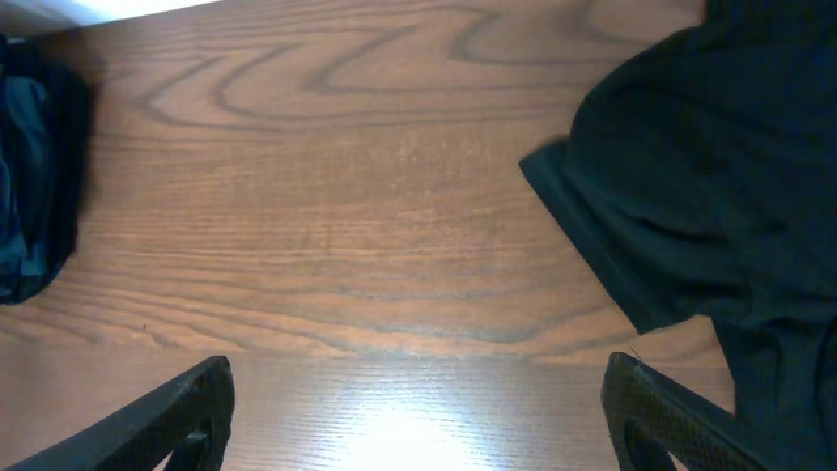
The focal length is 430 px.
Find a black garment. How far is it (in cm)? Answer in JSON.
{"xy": [45, 97], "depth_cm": 40.0}
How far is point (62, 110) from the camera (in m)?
0.424
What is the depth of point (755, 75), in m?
0.296
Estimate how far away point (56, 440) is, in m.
0.414
